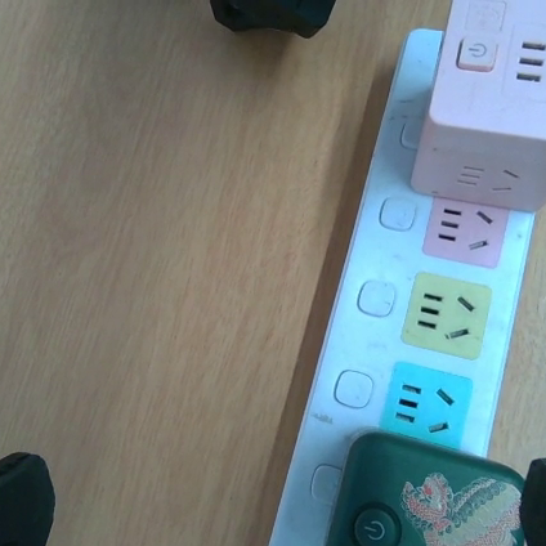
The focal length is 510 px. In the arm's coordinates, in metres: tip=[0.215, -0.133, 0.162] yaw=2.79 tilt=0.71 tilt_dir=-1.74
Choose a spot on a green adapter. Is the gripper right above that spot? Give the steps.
Green adapter: pixel (425, 540)
Going straight down, the gripper lands at: (333, 453)
Error right in the image ≈ 0.032 m
Error up in the image ≈ -0.022 m
Image right, in the arm's axes = (cos(yaw), sin(yaw)) = (cos(2.79), sin(2.79)) = (-0.939, 0.344)
Image up, in the arm's axes = (-sin(yaw), cos(yaw)) = (-0.344, -0.939)
Move = error right × image right + error up × image up = 0.032 × (-0.939, 0.344) + (-0.022) × (-0.344, -0.939) = (-0.022, 0.032) m
Target = tip + move = (0.215, -0.133) + (-0.022, 0.032) = (0.193, -0.101) m
Length of the move = √((-0.022)² + 0.032²) = 0.039 m
Lined up (within 0.02 m)? 0.039 ≥ 0.02, so no
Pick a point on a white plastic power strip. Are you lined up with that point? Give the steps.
White plastic power strip: pixel (366, 348)
Going straight down, the gripper lands at: (333, 453)
Error right in the image ≈ 0.015 m
Error up in the image ≈ 0.045 m
Image right, in the arm's axes = (cos(yaw), sin(yaw)) = (cos(2.79), sin(2.79)) = (-0.939, 0.344)
Image up, in the arm's axes = (-sin(yaw), cos(yaw)) = (-0.344, -0.939)
Move = error right × image right + error up × image up = 0.015 × (-0.939, 0.344) + 0.045 × (-0.344, -0.939) = (-0.030, -0.037) m
Target = tip + move = (0.215, -0.133) + (-0.030, -0.037) = (0.185, -0.170) m
Length of the move = √((-0.030)² + (-0.037)²) = 0.048 m
Lined up (within 0.02 m)? 0.048 ≥ 0.02, so no
